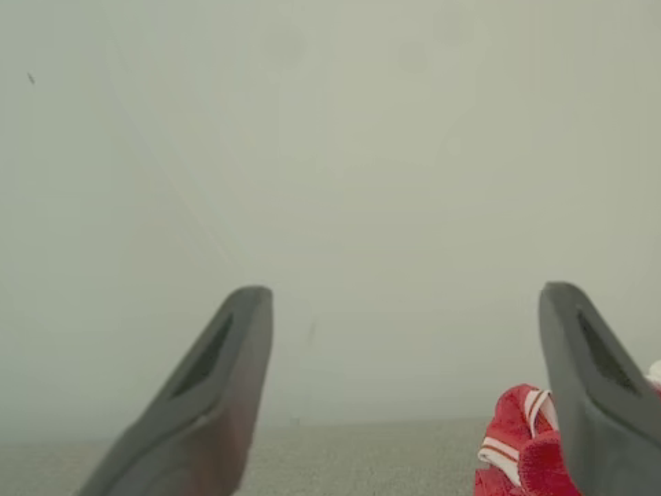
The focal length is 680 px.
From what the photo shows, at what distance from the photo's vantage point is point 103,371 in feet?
2.01

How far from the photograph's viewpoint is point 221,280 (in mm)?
567

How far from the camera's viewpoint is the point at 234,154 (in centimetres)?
52.6

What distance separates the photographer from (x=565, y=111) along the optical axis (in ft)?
1.53

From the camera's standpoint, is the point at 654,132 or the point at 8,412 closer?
the point at 654,132

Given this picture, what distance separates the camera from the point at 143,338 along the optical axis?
59.6 cm

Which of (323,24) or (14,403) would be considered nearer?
(323,24)

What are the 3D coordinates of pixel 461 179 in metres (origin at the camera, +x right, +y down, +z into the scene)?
(0.098, -0.051, 0.501)

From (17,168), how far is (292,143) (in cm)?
21.9

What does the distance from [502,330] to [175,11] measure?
1.130ft

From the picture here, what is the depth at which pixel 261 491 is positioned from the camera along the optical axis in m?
0.35

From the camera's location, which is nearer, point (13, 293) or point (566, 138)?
point (566, 138)

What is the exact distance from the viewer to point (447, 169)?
19.66 inches

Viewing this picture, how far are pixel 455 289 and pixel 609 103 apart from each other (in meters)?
0.18

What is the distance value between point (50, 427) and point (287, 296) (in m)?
0.26

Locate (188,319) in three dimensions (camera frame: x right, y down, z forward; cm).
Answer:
(-11.4, 5.9, 58.4)

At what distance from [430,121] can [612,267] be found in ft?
0.59

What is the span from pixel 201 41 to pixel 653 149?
1.103 feet

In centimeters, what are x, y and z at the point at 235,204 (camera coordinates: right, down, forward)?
(-7.1, -3.4, 54.0)

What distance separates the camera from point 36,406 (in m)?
0.64

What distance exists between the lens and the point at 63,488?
0.38 meters
